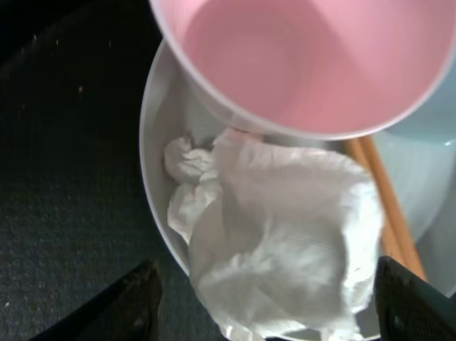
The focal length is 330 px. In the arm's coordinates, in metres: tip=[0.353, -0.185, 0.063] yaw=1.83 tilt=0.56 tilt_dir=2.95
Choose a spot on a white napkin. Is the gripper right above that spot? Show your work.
White napkin: at (275, 215)
Where the gripper would land: (257, 262)
Error right in the picture: about 0.007 m
Error up in the picture: about 0.016 m
Picture right, in the arm's axes = (cos(yaw), sin(yaw)) = (cos(1.83), sin(1.83)) = (-0.256, 0.967)
Picture up, in the arm's axes = (-sin(yaw), cos(yaw)) = (-0.967, -0.256)
Move = error right * picture right + error up * picture up = 0.007 * (-0.256, 0.967) + 0.016 * (-0.967, -0.256) = (-0.017, 0.003) m
New position = tip + move = (0.353, -0.185) + (-0.017, 0.003) = (0.336, -0.182) m
Length of the move = sqrt((-0.017)^2 + 0.003^2) = 0.017 m
Lined up (within 0.02 m)? 0.017 < 0.02, so yes
